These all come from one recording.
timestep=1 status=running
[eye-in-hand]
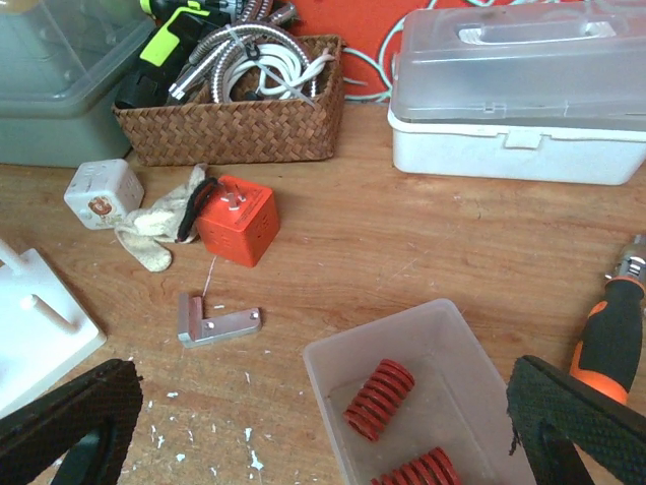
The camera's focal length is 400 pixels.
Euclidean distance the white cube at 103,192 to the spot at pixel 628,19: 540 mm.
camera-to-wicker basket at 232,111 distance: 434 mm.
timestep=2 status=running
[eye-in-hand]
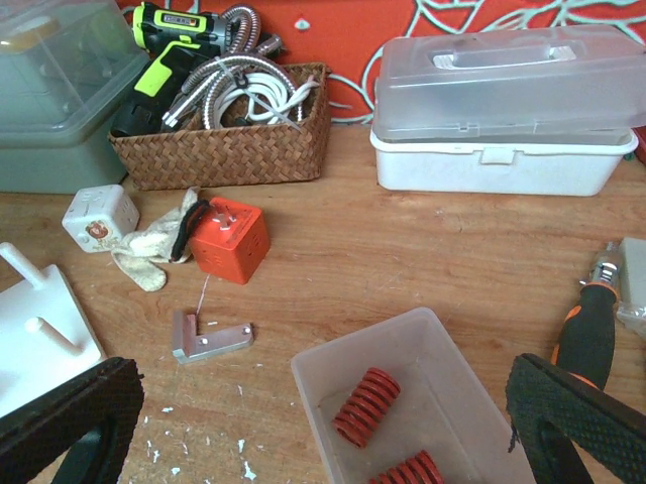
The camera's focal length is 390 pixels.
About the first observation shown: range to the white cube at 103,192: 406 mm.
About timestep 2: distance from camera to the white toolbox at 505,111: 385 mm.
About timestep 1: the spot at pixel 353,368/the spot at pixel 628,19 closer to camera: The spot at pixel 353,368.
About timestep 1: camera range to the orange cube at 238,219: 359 mm.
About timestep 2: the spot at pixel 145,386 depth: 343 mm.
